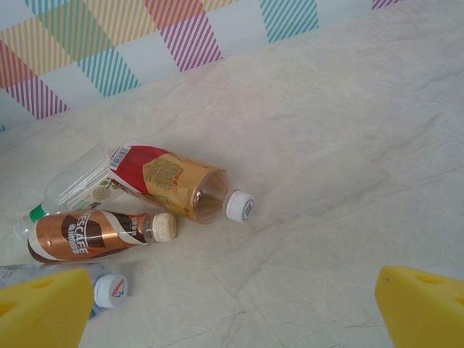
1. If the photo is rotated 180 degrees, on which side of the brown-labelled bottle seen at (x=84, y=235) does the white cap seen at (x=241, y=204) appear, right or left?
left
2. To widen the gap between the brown-labelled bottle seen at (x=84, y=235) and the white cap seen at (x=241, y=204) by nudging only the white cap seen at (x=241, y=204), which side of the white cap seen at (x=241, y=204) do you touch, left or right, in the camera's view?
left
